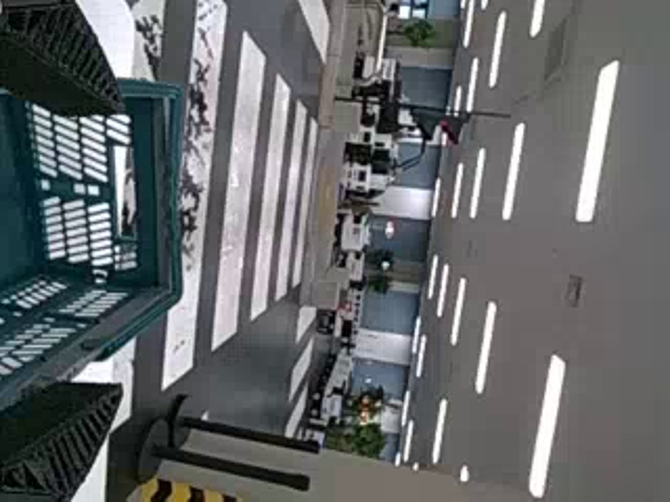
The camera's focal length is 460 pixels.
Along the camera's viewing axis, pixel [199, 415] is 3.12 m out.
Measured from the camera, pixel [553, 105] is 5.13 m away.
Seen from the camera, pixel [403, 318] lies at a depth of 14.05 m.
Pixel [166, 337] has a depth from the camera of 2.45 m.
The distance of pixel [553, 105] from pixel [428, 438] is about 7.02 m.
